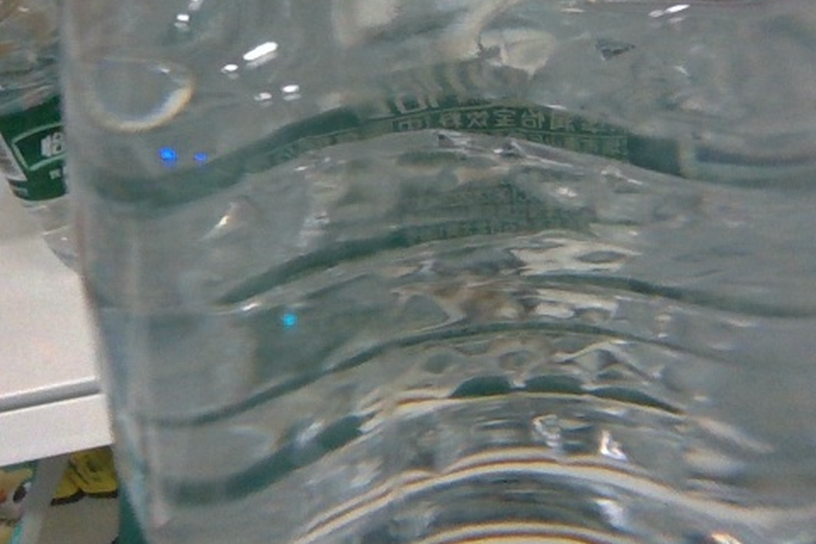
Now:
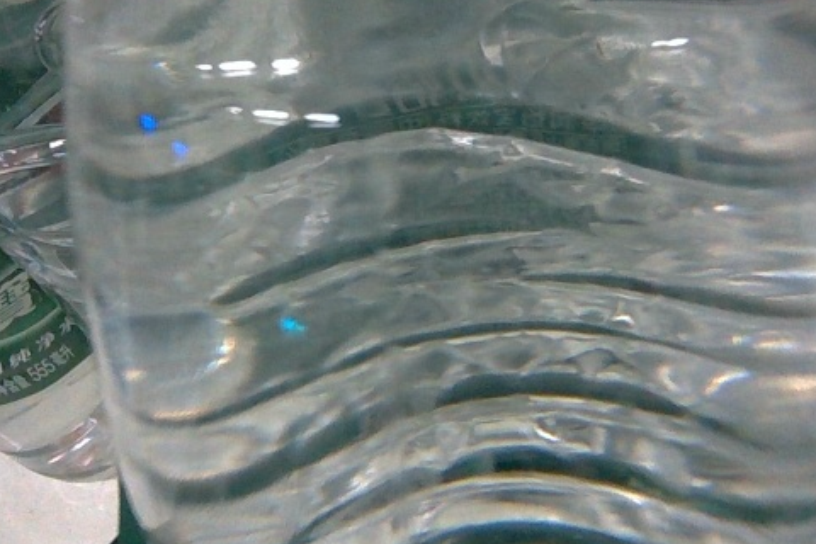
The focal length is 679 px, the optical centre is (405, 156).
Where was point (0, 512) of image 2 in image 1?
[39, 312]
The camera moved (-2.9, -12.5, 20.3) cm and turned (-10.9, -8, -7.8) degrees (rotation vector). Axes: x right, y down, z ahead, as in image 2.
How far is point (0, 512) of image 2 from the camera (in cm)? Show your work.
Same point in image 1: (39, 312)
Lens distortion: small
With the camera's turn undone = (39, 312) rotated by (10.9, 8, 7.8) degrees = (151, 134)
Disparity in y = 134 − 512 = -378 px
Pixels from centre = 134 − 156 = -22 px
Depth = (focal length × move down − pixels from centre × move ahead) ÷ disparity = (679 × (-12.5) − (-22) × 20.3) ÷ (-378) = (-8487.5 − (-446.6)) ÷ (-378) = -8040.9 ÷ (-378) = 21.3 cm
